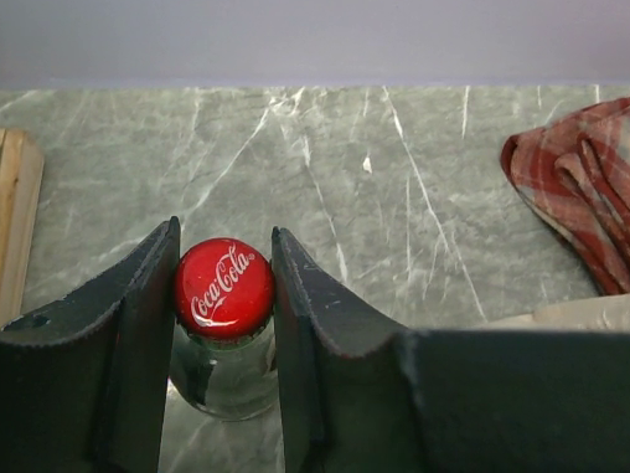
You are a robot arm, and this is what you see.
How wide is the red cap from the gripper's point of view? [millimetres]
19
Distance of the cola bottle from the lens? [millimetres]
108
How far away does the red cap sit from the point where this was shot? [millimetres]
112
